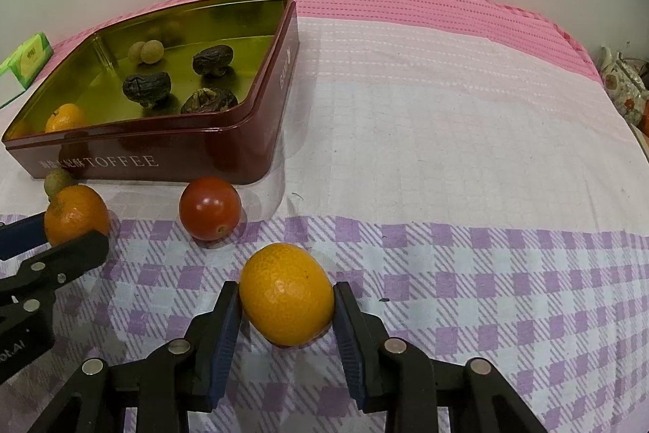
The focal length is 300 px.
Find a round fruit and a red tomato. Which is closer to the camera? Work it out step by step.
Round fruit: pixel (285, 290), depth ≈ 10.3 cm
Red tomato: pixel (210, 205), depth ≈ 13.1 cm
Compare the depths: 10.3 < 13.1
Closer: round fruit
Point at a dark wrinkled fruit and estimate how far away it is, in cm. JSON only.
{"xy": [213, 59], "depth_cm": 20.4}
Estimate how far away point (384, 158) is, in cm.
16.5
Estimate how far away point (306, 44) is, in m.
0.24
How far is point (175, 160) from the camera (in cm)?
15.2
